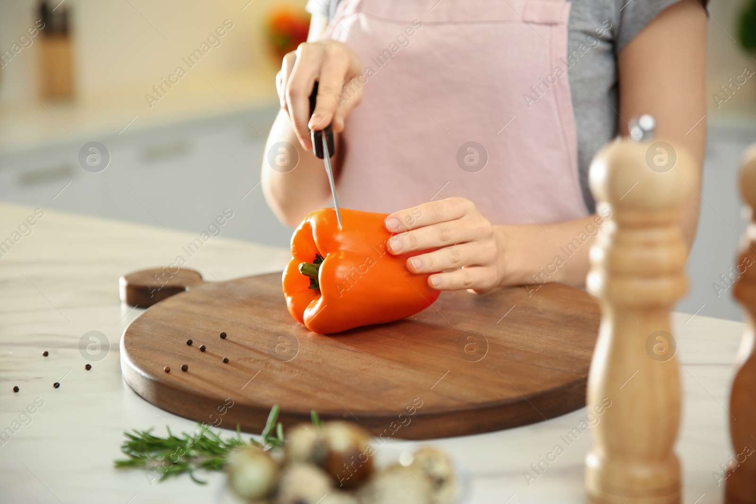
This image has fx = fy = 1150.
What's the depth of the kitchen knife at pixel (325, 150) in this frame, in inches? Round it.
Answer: ~31 in
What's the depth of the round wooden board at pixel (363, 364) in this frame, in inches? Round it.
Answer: ~28 in
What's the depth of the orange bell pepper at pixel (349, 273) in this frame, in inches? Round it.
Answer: ~31 in
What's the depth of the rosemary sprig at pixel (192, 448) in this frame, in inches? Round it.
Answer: ~24 in
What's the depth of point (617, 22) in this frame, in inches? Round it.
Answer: ~35 in
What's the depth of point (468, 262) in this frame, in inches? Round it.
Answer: ~32 in
